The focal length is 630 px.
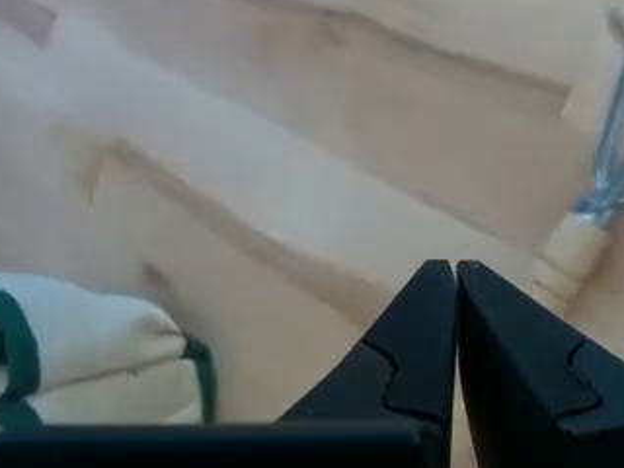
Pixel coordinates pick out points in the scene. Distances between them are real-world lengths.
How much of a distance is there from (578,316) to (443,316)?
0.129 meters

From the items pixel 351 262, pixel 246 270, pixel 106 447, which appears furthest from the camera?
pixel 246 270

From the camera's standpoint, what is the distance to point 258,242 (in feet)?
0.915

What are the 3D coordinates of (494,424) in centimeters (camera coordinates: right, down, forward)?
(2.3, 2.4, 7.9)

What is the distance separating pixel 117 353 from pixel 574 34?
20.0 cm

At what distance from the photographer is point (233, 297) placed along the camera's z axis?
0.937ft

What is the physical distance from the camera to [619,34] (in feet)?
0.615

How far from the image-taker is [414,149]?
23.3 centimetres

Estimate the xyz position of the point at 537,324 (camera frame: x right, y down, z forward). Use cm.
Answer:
(2.8, 1.1, 7.7)

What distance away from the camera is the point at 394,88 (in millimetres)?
240

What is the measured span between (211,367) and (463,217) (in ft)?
0.440

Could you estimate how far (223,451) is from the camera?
36 mm

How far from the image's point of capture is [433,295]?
88 millimetres

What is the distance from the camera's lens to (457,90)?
0.223 m

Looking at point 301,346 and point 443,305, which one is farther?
point 301,346

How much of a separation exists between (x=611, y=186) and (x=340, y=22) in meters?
0.133

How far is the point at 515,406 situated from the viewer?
69 millimetres

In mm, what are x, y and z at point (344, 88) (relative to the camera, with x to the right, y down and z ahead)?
(14, -60, 256)

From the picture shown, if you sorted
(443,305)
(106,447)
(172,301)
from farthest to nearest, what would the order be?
(172,301), (443,305), (106,447)

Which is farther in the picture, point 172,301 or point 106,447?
point 172,301

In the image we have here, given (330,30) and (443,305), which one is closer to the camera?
(443,305)

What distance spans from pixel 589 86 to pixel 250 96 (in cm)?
15.3

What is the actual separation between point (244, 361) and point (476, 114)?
0.467ft
